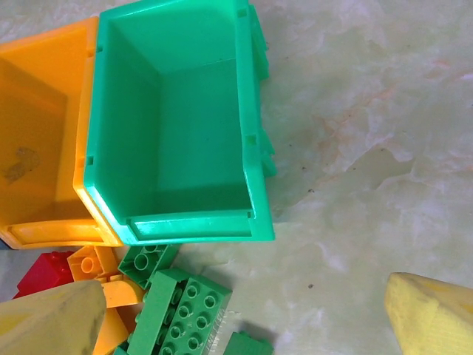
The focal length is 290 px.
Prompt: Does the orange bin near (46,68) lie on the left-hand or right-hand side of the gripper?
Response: left

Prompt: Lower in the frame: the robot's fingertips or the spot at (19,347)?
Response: the spot at (19,347)

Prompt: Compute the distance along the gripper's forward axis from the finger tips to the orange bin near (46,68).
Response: about 227 millimetres

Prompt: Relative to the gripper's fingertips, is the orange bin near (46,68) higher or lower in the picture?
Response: higher

